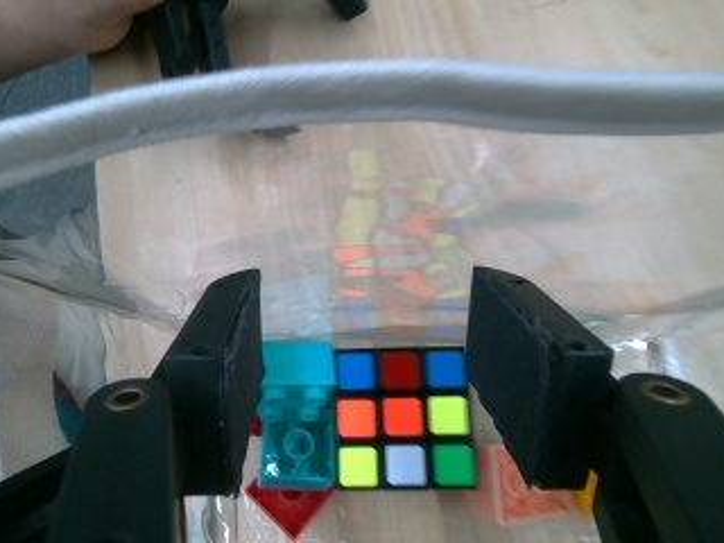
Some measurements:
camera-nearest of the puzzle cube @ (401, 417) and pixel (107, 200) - The puzzle cube @ (401, 417)
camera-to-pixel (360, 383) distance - 200 millimeters
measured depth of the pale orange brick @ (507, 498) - 215 millimeters
